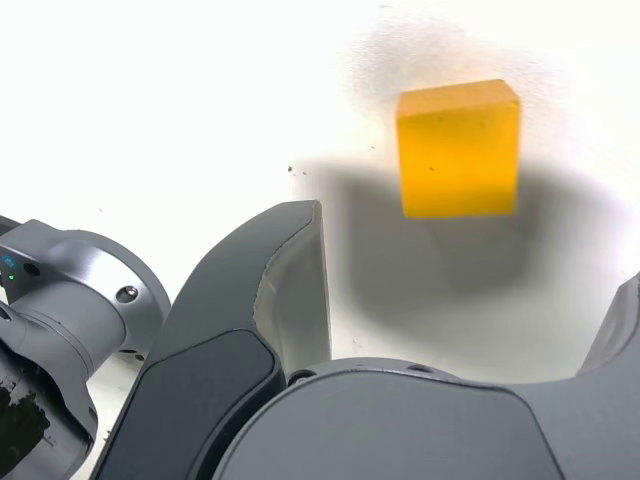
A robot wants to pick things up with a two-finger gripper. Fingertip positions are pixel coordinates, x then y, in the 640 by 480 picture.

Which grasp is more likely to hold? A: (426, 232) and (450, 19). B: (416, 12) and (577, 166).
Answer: A

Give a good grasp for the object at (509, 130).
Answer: [[377, 148], [536, 132]]

